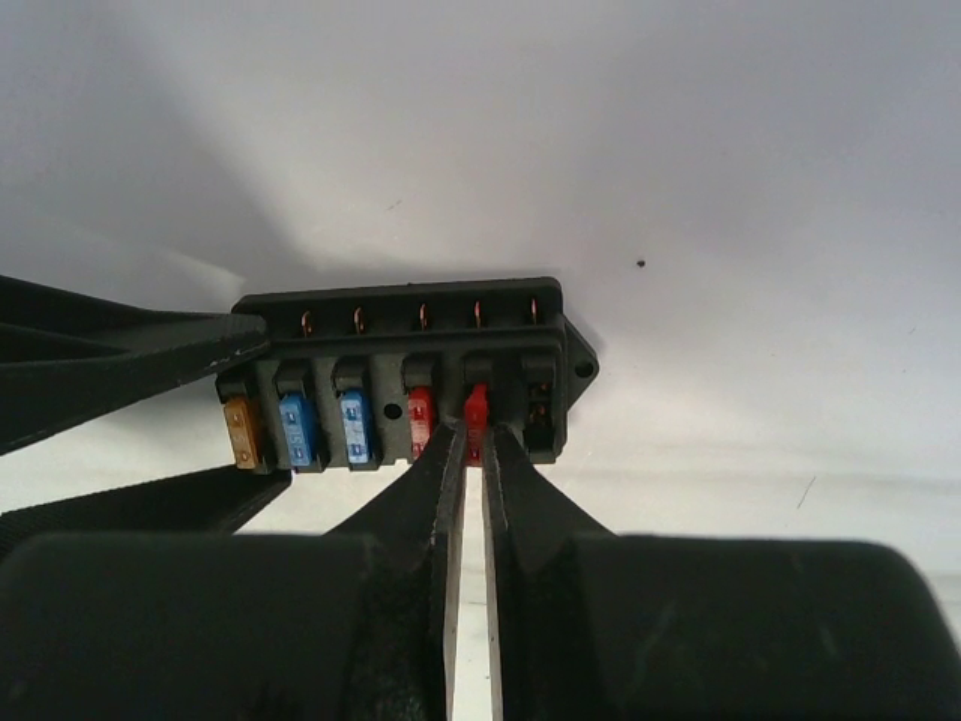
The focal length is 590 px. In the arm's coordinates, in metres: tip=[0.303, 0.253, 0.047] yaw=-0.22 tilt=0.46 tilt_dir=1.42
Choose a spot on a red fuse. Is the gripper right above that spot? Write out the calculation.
Red fuse: at (475, 409)
Where the gripper would land: (466, 409)
Offset right in the image ≈ 0.003 m
Offset up in the image ≈ 0.007 m
Image right, in the arm's axes = (cos(yaw), sin(yaw)) = (cos(-0.22), sin(-0.22)) = (0.976, -0.218)
Image up, in the arm's axes = (-sin(yaw), cos(yaw)) = (0.218, 0.976)
Move = offset right × image right + offset up × image up = 0.003 × (0.976, -0.218) + 0.007 × (0.218, 0.976) = (0.004, 0.006) m
Goal = tip + move = (0.303, 0.253) + (0.004, 0.006) = (0.307, 0.259) m
Distance to move = √(0.004² + 0.006²) = 0.007 m
Lined up (within 0.02 m)? 0.007 < 0.02, so yes
